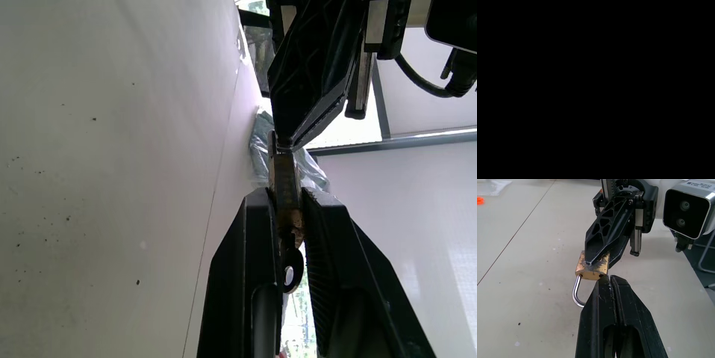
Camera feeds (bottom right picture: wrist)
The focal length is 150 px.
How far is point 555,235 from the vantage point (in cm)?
33.3

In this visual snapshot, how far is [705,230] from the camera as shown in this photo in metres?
0.13

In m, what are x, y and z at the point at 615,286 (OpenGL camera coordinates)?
(0.010, -0.010, -0.078)

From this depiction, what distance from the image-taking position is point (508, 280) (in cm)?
23.9

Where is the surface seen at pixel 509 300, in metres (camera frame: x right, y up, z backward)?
(-0.126, -0.047, -0.214)

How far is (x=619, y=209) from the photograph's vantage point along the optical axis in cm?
12.3

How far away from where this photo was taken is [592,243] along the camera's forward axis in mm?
115

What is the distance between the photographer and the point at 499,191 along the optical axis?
0.48m

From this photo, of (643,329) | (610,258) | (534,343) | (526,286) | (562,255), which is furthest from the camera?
(562,255)

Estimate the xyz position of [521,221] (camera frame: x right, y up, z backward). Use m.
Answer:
(-0.189, 0.121, -0.370)

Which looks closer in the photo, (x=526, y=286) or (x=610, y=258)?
(x=610, y=258)

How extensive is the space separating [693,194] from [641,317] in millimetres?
113

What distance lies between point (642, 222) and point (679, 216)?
0.03 m

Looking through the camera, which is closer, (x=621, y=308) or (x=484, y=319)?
(x=621, y=308)

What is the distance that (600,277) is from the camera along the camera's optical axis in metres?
0.11

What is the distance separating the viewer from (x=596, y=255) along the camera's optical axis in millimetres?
108

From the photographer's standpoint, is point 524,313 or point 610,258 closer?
point 610,258

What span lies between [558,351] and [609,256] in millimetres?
133

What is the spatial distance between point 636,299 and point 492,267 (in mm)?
276

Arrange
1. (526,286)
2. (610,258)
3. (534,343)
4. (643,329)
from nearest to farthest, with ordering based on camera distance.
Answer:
1. (643,329)
2. (610,258)
3. (534,343)
4. (526,286)

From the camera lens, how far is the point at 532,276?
0.25m

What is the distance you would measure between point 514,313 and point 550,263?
0.10 m

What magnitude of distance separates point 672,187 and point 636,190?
1.23 inches
